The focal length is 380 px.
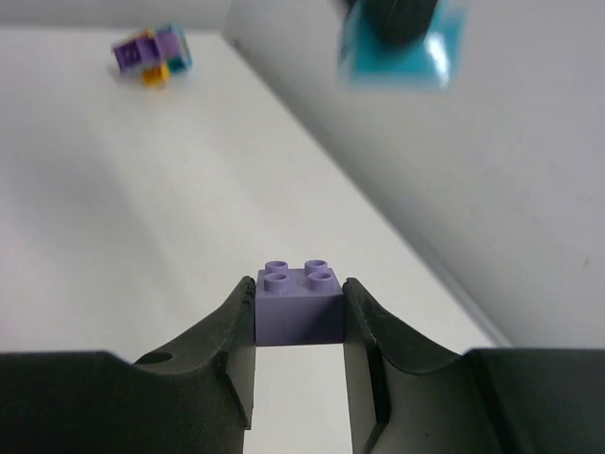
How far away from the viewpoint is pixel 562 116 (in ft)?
1.432

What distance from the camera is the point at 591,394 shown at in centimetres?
3.2

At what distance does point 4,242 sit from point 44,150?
12.2 centimetres

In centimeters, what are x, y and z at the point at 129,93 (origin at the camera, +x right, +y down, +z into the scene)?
(-23.7, -18.2, 51.5)

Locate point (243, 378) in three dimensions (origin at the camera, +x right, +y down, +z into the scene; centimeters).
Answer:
(-1.5, 4.0, 9.8)

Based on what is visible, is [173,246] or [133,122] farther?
[133,122]

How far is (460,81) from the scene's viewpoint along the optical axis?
0.504 m

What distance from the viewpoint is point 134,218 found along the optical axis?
0.402 metres

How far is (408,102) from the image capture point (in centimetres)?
56.3

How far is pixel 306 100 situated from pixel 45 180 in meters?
0.452

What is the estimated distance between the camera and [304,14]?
25.32 inches

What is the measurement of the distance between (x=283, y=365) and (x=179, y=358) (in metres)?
0.314

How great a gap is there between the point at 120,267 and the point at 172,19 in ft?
1.839

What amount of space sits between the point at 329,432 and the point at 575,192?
0.397m

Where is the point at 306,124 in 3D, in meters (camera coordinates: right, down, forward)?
(0.008, -0.184, 0.678)

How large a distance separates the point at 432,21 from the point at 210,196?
15.16 inches

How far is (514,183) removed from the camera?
1.619ft

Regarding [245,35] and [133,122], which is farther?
[245,35]

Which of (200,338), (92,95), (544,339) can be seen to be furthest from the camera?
(544,339)

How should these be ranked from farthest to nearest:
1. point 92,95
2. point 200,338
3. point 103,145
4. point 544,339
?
point 544,339
point 92,95
point 103,145
point 200,338

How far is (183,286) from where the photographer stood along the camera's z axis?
1.238 feet

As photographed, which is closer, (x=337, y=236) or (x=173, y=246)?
(x=173, y=246)

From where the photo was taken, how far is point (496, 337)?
527 mm
